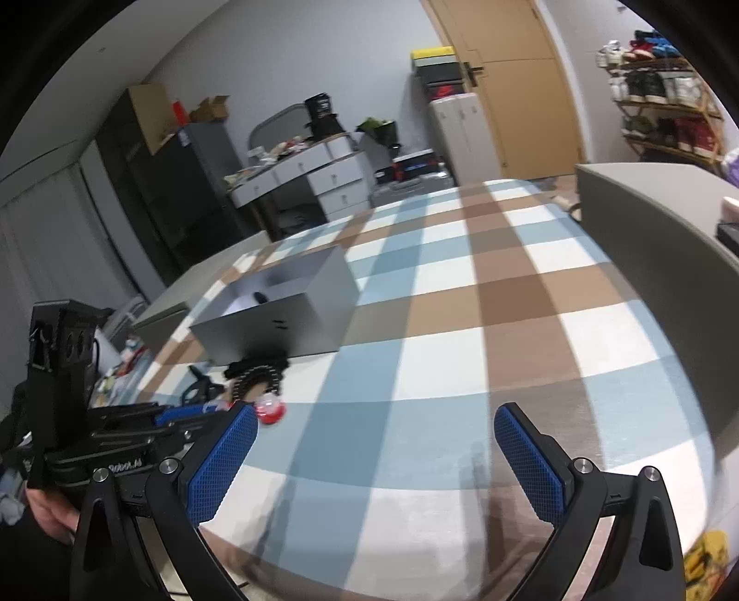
direct distance the box @ <296, 324>–the beads @ <259, 375>: 0.065 metres
est. distance the point at <163, 428> to the point at <271, 467>: 0.081 metres
the beads @ <259, 375> distance from viewpoint: 0.252 metres
